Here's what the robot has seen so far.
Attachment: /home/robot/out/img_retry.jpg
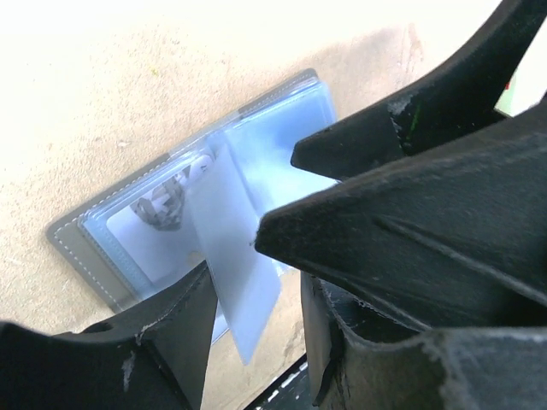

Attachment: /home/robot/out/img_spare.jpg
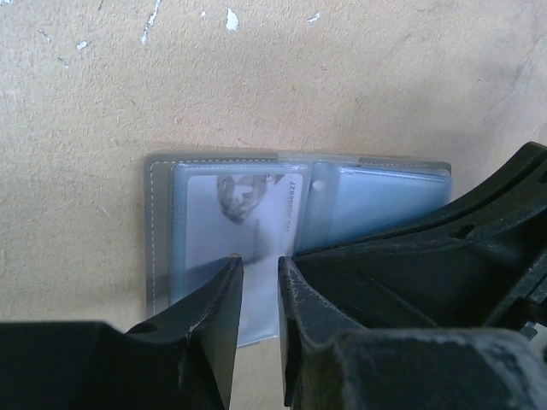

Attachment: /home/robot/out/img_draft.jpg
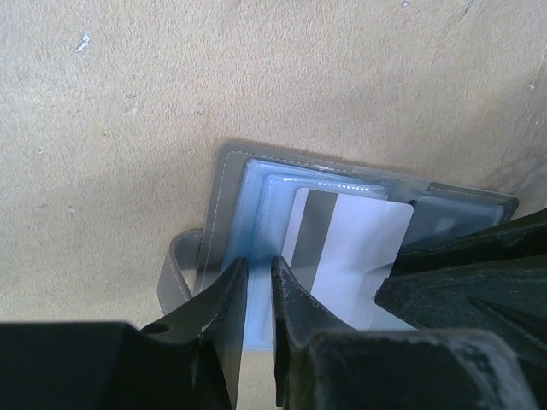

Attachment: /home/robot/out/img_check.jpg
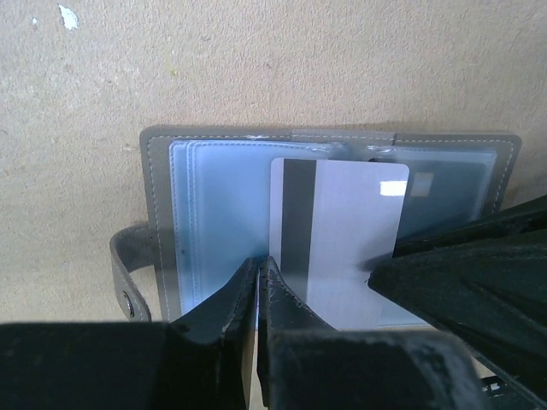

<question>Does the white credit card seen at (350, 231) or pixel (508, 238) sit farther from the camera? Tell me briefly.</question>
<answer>The white credit card seen at (350, 231), it's more distant.</answer>
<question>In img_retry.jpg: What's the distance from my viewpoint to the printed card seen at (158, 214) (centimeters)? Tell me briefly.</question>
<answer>I'd say 14.7 cm.</answer>
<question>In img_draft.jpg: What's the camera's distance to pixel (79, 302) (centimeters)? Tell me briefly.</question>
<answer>It's 14.7 cm away.</answer>
